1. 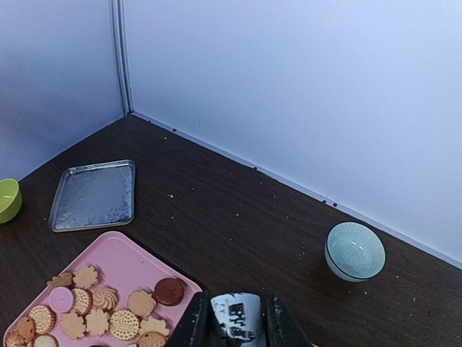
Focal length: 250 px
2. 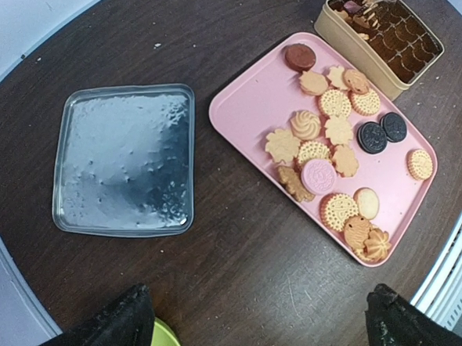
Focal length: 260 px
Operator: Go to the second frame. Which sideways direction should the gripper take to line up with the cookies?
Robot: right
